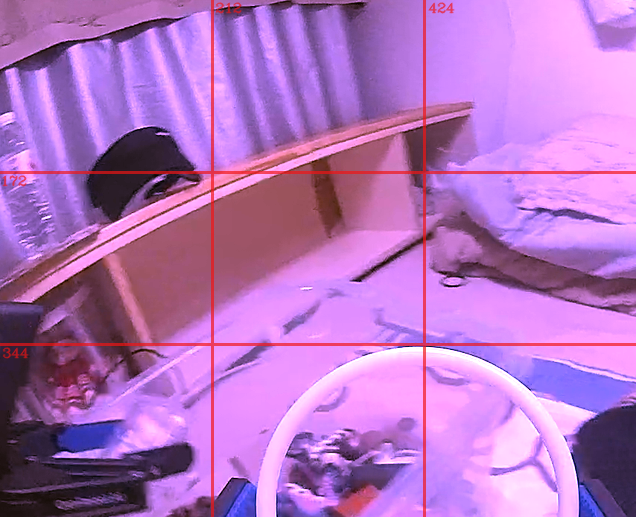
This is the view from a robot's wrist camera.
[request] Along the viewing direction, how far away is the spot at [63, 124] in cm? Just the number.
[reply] 82.7
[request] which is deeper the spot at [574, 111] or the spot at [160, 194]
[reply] spot at [574, 111]
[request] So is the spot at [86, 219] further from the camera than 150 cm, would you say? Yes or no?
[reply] No
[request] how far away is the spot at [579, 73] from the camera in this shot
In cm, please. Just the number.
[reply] 97.2
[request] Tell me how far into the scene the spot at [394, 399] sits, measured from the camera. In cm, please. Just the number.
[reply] 57.2
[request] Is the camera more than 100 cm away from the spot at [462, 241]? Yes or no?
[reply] No
